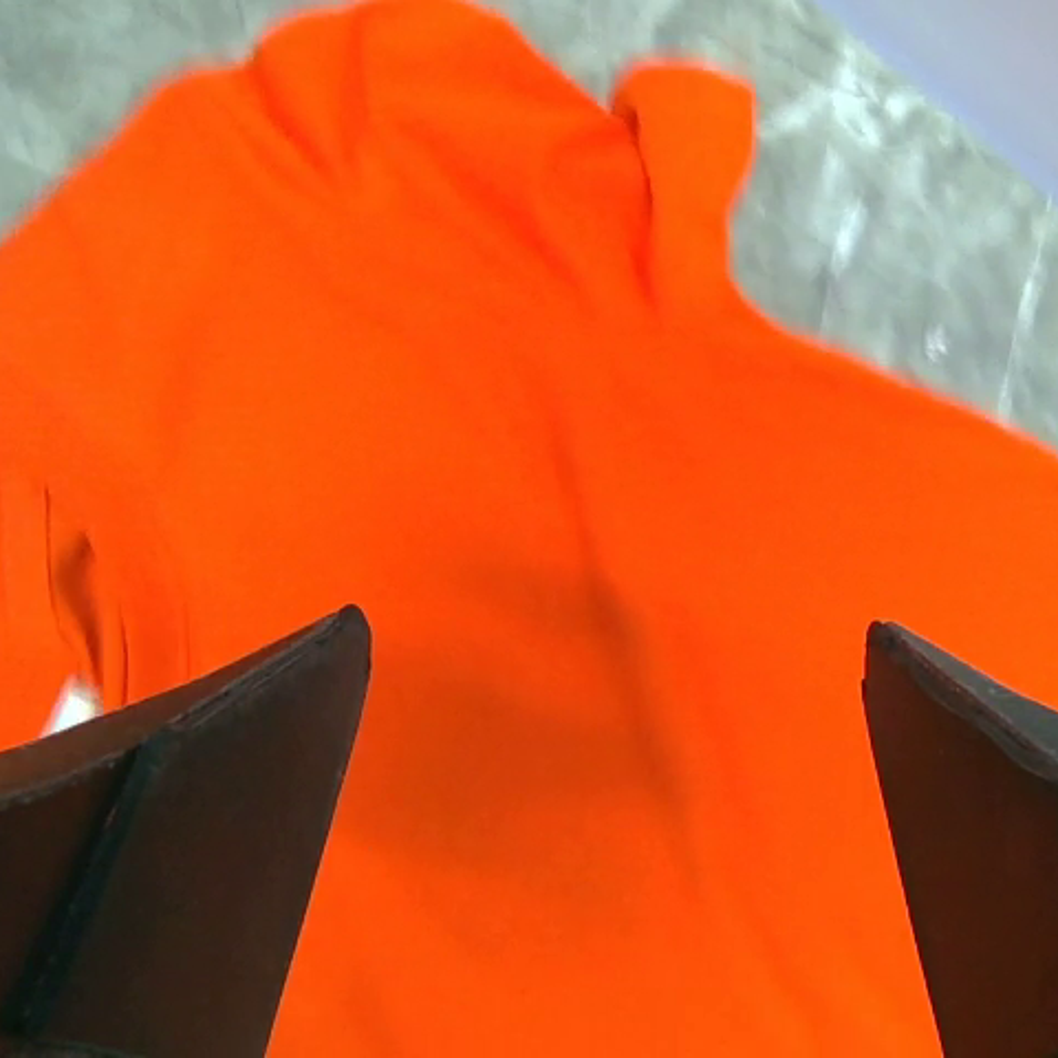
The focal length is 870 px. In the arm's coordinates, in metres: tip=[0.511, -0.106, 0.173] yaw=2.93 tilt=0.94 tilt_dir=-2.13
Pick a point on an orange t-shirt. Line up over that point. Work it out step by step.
Orange t-shirt: at (382, 329)
Spot straight below the gripper: (439, 578)
Error right in the image ≈ -0.020 m
Error up in the image ≈ 0.080 m
Image right, in the arm's axes = (cos(yaw), sin(yaw)) = (cos(2.93), sin(2.93)) = (-0.978, 0.210)
Image up, in the arm's axes = (-sin(yaw), cos(yaw)) = (-0.210, -0.978)
Move = error right × image right + error up × image up = -0.020 × (-0.978, 0.210) + 0.080 × (-0.210, -0.978) = (0.003, -0.082) m
Goal = tip + move = (0.511, -0.106) + (0.003, -0.082) = (0.514, -0.188) m
Distance to move = √(0.003² + (-0.082)²) = 0.082 m
Lined up before the move (within 0.02 m)? 0.082 ≥ 0.02, so no
